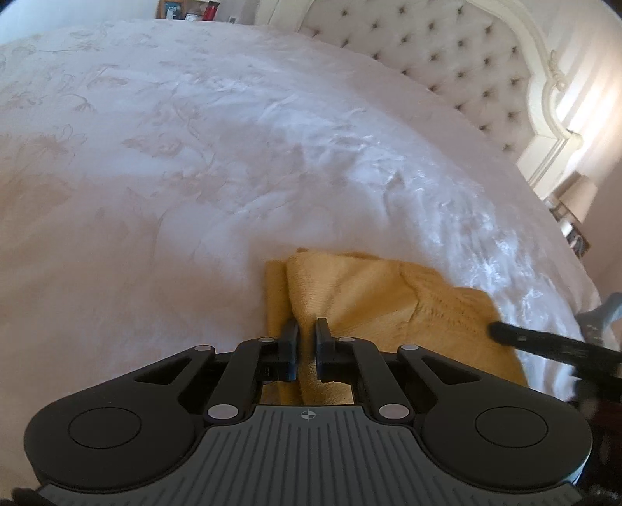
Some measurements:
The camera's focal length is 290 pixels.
Judging by eye, the point at (445, 50) is 0.969 m from the camera.
The distance of the point at (445, 50) from the point at (223, 264) is about 1.446 m.
The nearer to the camera, of the point at (139, 288) and the point at (353, 22), is the point at (139, 288).
The camera sees the point at (546, 224) at a depth of 0.763 m.
The extra depth of the point at (322, 192) over the point at (223, 264) is 0.108 m.
The point at (318, 260) has a depth from the camera of 0.181 m.
The point at (139, 288) and the point at (353, 22) are 1.491 m apart.
